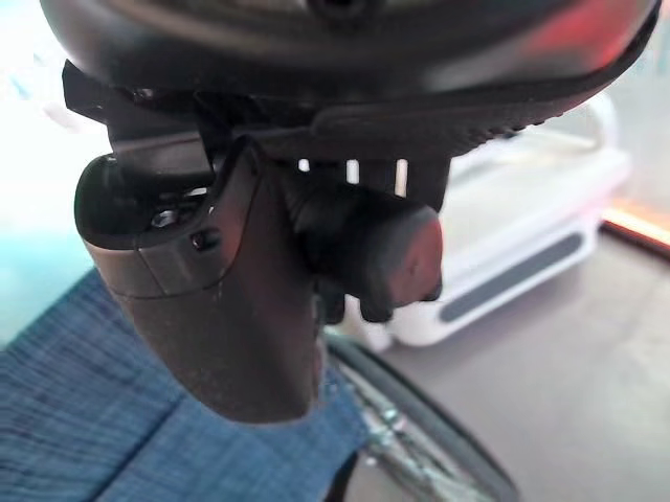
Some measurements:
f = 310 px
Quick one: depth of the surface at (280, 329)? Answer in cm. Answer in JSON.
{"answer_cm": 7.3}
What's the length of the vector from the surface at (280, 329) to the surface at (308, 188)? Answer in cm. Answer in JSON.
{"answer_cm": 4.2}
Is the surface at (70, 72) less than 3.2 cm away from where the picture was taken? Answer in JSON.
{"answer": false}
